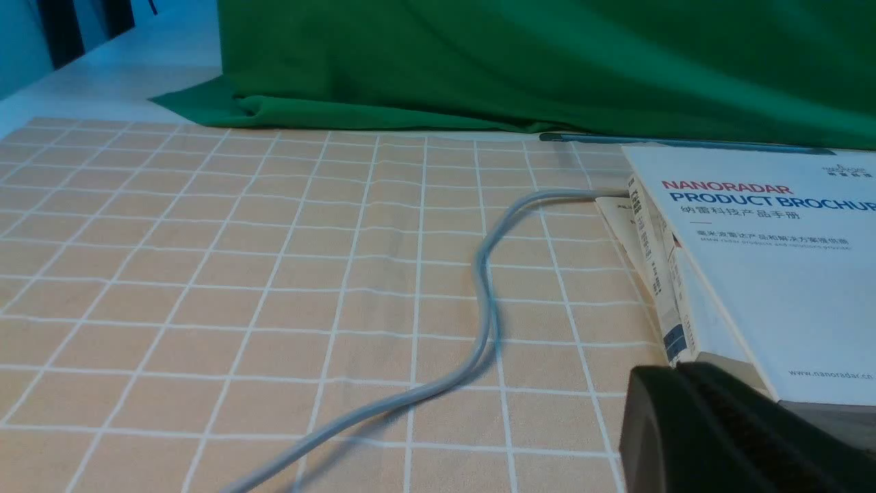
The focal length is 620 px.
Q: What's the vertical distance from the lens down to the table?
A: 21.9cm
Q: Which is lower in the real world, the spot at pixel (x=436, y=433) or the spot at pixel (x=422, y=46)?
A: the spot at pixel (x=436, y=433)
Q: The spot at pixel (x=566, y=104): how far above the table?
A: 2.6cm
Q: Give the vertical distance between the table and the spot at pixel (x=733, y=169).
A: 3.4cm
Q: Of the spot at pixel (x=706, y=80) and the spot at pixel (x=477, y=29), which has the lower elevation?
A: the spot at pixel (x=706, y=80)
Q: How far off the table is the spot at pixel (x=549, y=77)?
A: 5.1cm
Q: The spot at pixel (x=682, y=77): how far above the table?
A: 5.5cm
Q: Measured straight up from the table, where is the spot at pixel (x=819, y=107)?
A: 3.1cm
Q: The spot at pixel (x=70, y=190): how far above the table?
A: 0.0cm
